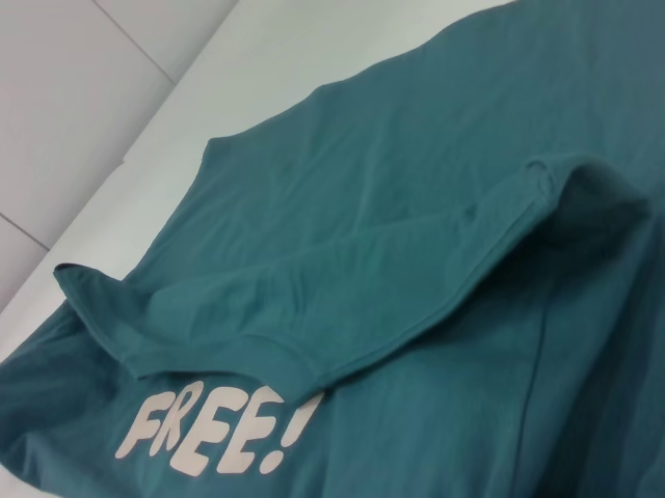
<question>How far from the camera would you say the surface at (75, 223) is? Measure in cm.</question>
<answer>About 97.3 cm.</answer>
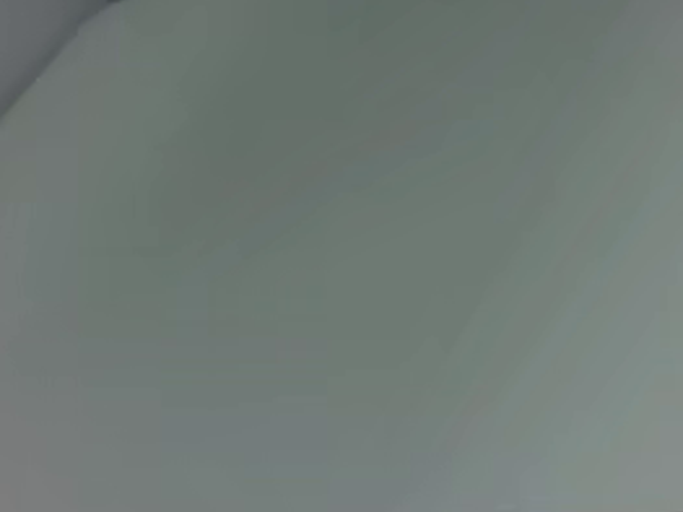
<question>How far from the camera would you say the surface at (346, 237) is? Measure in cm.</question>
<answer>About 71.7 cm.</answer>
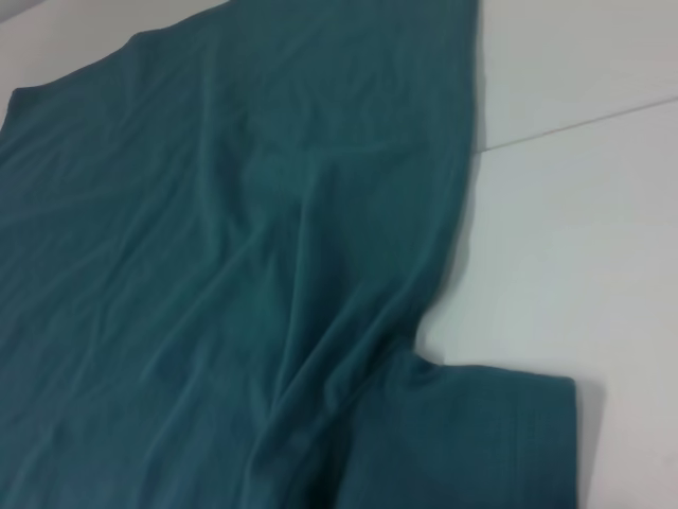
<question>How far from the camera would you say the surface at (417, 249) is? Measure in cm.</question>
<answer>About 31.8 cm.</answer>
